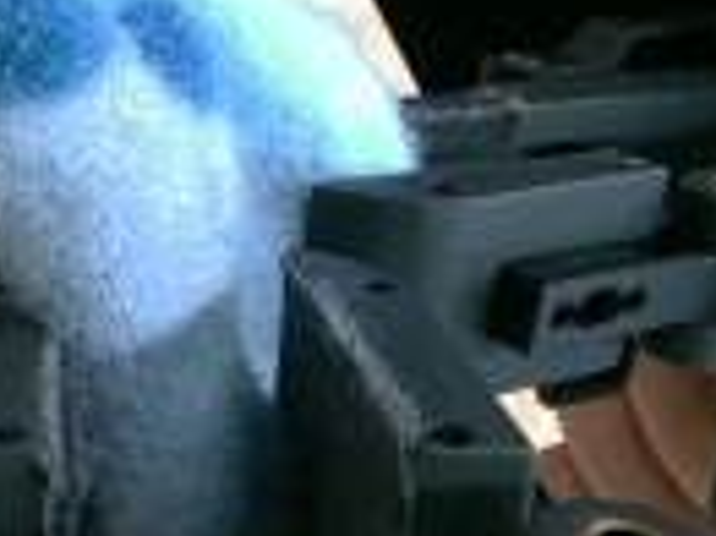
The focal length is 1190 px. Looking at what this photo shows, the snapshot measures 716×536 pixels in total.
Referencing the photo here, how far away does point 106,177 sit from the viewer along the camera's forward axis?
3.22 inches

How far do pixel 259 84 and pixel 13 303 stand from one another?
0.102 feet

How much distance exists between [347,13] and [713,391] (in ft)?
0.816

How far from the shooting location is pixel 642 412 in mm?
194

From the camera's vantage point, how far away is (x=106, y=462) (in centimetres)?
7.9

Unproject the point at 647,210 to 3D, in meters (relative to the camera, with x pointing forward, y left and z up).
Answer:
(0.138, -0.030, 0.006)

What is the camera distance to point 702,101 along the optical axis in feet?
0.581

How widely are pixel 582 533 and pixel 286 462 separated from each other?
2.9cm

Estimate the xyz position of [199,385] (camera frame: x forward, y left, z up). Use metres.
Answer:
(0.083, 0.011, -0.008)

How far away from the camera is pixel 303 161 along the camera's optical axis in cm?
11.0

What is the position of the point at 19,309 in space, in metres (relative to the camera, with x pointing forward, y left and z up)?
(0.081, 0.024, -0.003)

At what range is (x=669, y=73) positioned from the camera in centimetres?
18.6

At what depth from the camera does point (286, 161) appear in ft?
0.357

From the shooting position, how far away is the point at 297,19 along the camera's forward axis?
104mm

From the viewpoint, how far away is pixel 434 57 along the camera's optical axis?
21.67 inches
